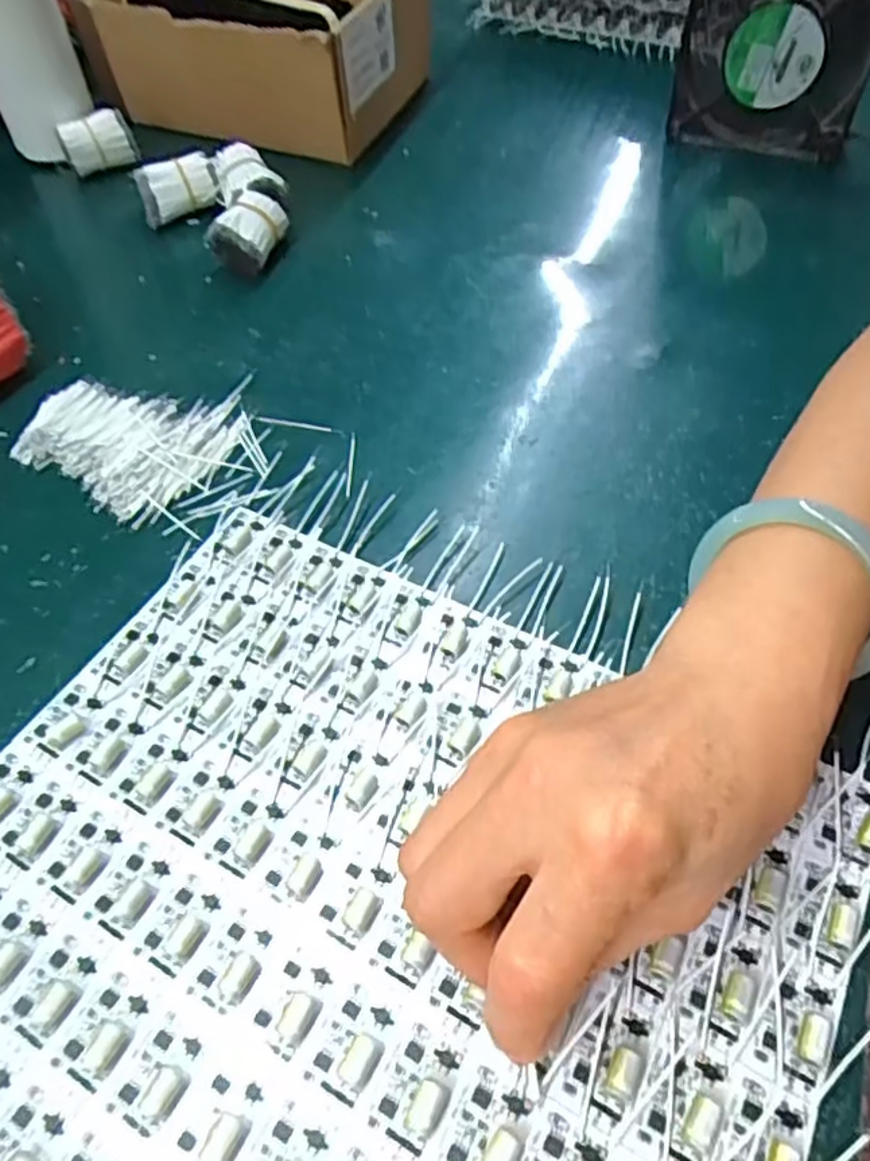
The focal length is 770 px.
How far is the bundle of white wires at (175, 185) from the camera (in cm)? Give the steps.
Endpoints: (141, 199), (216, 177)
Actual size ~ 5.2 cm
Size in the image = sqrt((216 - 141)**2 + (199 - 177)**2) = 78 px
Depth = focal length * actual size / size in the image = 770 * 5.2 / 78 = 51.3 cm
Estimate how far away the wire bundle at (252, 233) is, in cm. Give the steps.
Endpoints: (271, 197), (225, 265)
Actual size ~ 5.1 cm
Size in the image = sqrt((271 - 225)**2 + (265 - 197)**2) = 82 px
Depth = focal length * actual size / size in the image = 770 * 5.1 / 82 = 47.9 cm
